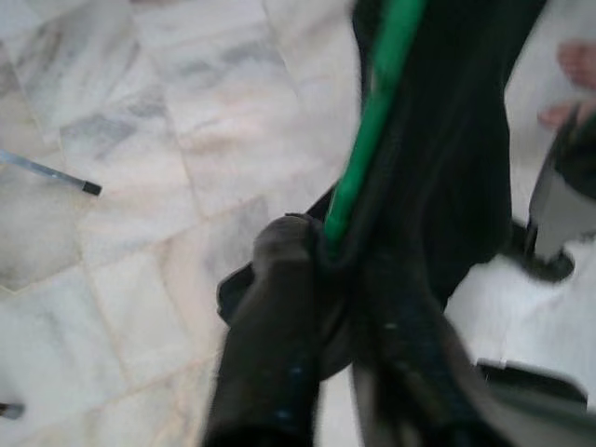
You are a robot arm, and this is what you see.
**Question:** Which is nearer to the camera, would you say: point (516, 380) or point (281, 200)?
**Answer:** point (516, 380)

**Question:** distance from camera to point (116, 84), in inches?
**Answer:** 34.8 inches

**Question:** Which is the far one, point (277, 97) or point (29, 18)?
**Answer:** point (29, 18)

**Question:** What's the distance from my viewpoint to point (549, 297), in inches?
**Answer:** 24.4 inches

